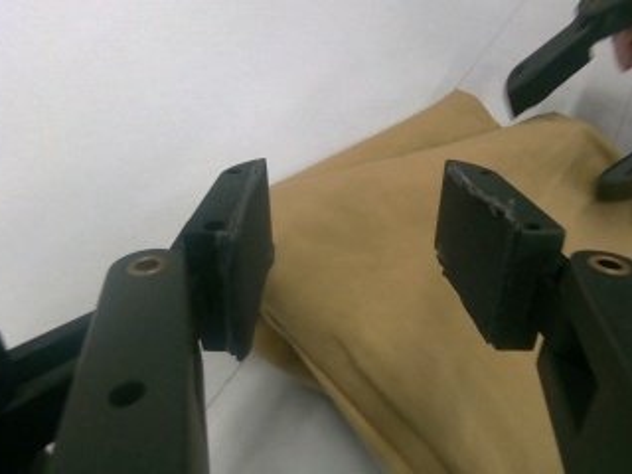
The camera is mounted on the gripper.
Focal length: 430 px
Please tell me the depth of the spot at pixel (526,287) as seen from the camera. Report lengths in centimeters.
8.3cm.
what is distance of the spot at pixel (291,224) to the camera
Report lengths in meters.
0.157m.
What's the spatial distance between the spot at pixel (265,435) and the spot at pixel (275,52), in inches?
7.6in.
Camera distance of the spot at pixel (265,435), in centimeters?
14.1cm.
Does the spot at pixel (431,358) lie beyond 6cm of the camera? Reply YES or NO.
YES.
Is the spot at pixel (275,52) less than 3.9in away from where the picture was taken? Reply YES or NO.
NO.
